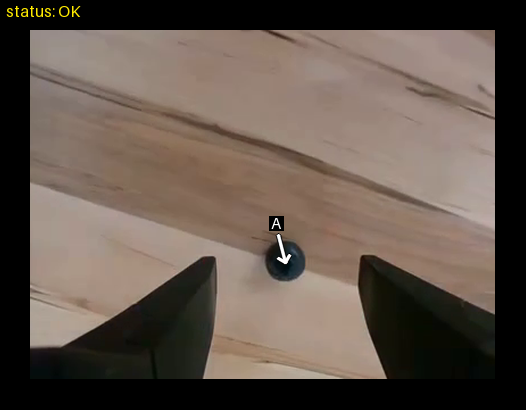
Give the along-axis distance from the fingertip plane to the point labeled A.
3.0 cm.

